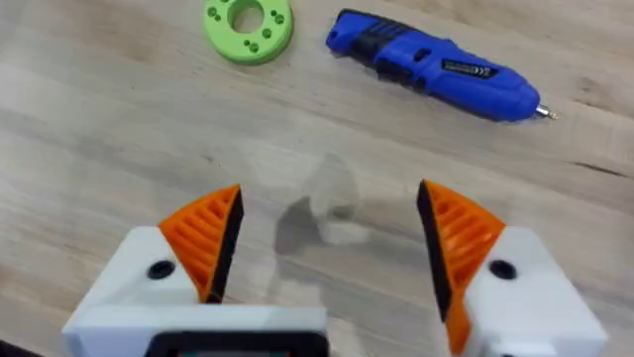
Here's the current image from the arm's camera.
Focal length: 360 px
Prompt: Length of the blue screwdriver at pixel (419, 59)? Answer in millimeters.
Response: approx. 228mm

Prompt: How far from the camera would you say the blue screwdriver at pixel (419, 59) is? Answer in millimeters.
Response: approx. 331mm

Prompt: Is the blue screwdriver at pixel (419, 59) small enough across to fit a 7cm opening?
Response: yep

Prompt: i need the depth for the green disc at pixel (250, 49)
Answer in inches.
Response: approx. 14.2in

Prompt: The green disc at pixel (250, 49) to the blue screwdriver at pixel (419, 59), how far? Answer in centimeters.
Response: approx. 16.5cm

